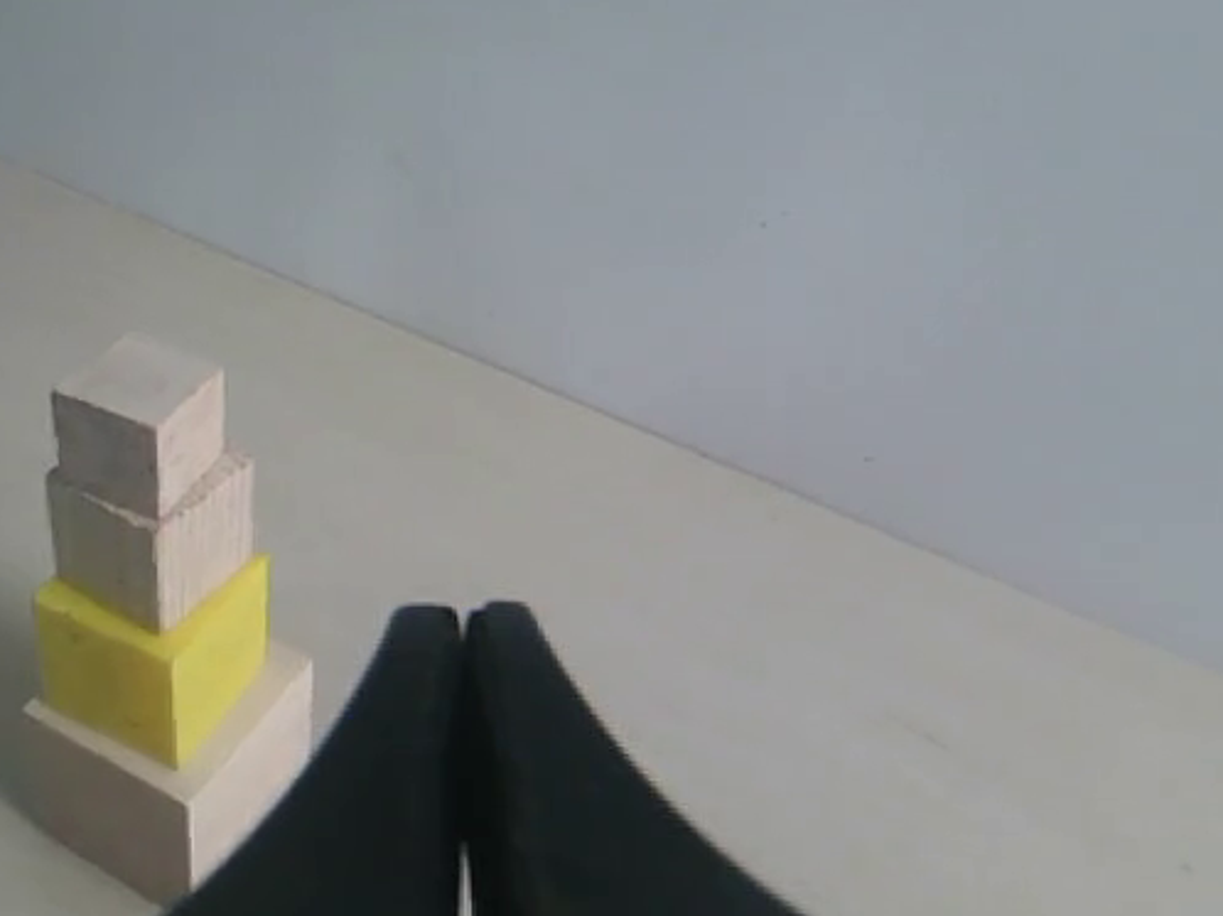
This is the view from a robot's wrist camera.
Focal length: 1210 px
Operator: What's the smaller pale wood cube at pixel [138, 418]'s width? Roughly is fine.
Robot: 0.06 metres.
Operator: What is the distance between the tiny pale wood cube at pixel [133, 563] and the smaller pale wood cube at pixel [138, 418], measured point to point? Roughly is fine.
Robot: 0.06 metres.
